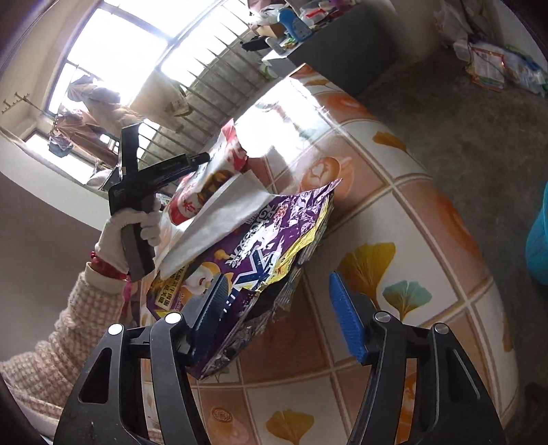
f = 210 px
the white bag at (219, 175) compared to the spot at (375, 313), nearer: The spot at (375, 313).
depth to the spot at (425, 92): 608 mm.
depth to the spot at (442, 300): 93 mm.
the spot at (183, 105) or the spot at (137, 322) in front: The spot at (137, 322).
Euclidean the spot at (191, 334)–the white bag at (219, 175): 231 mm.
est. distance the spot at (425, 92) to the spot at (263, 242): 974 mm.
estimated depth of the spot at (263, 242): 176 mm.
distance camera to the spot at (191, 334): 72 mm.
